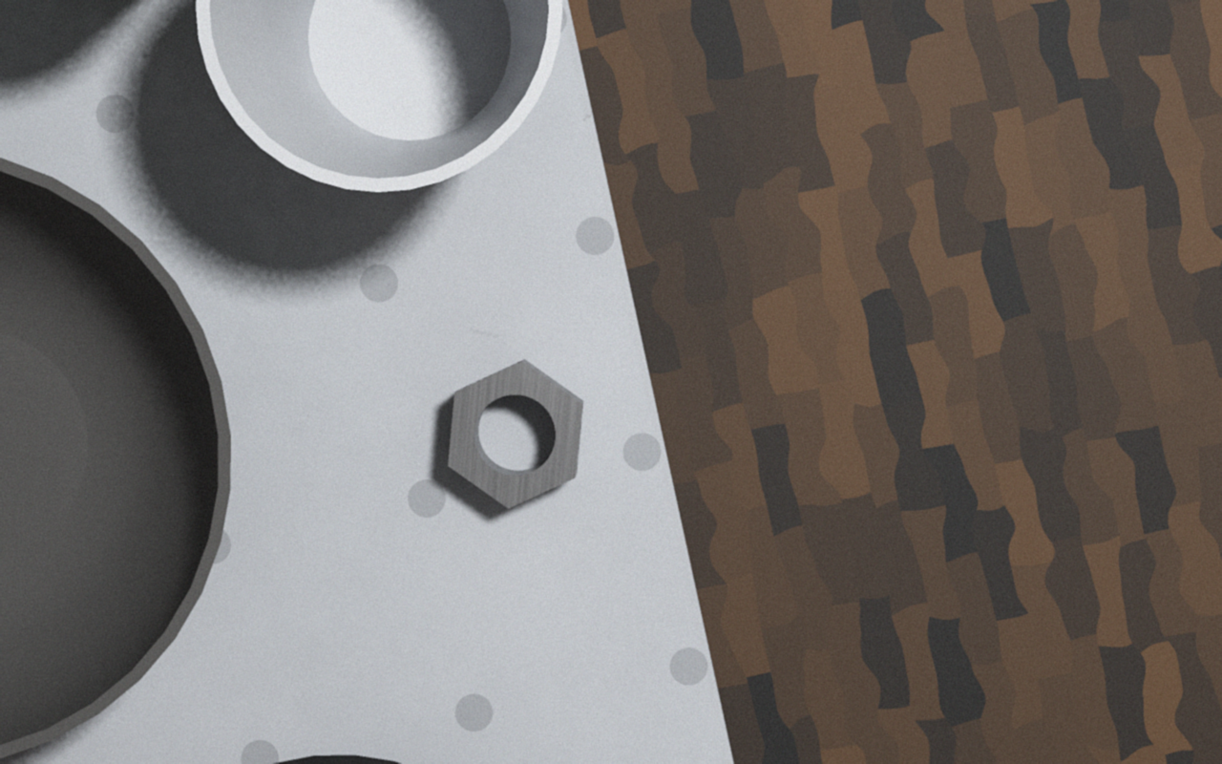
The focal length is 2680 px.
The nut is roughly 3.7 cm across.
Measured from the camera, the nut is 67.0 cm away.
